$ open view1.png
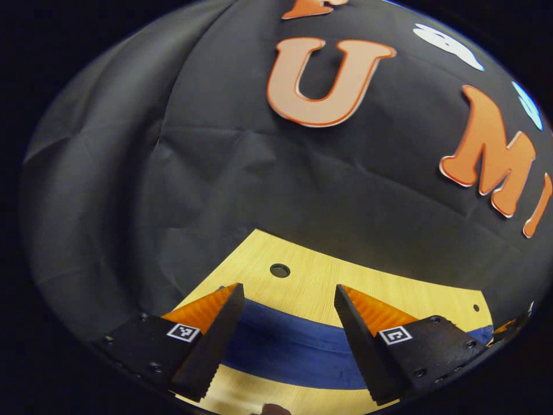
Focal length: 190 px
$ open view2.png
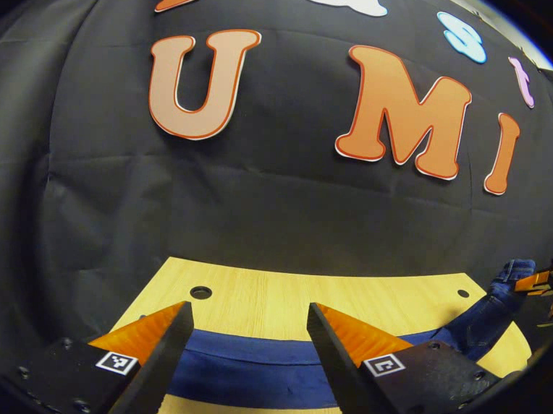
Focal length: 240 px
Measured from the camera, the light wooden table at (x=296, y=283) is 0.571m away.
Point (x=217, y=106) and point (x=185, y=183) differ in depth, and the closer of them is point (x=217, y=106).
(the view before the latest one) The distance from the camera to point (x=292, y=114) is 0.343m.
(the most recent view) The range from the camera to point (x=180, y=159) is 0.421m.
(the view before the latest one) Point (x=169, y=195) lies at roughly 0.538m from the camera.
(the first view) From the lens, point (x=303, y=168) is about 0.438m away.
